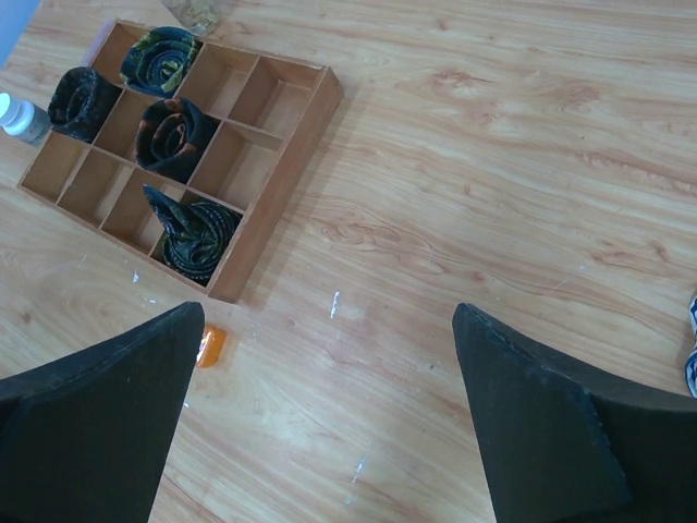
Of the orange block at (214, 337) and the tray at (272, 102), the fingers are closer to the orange block.
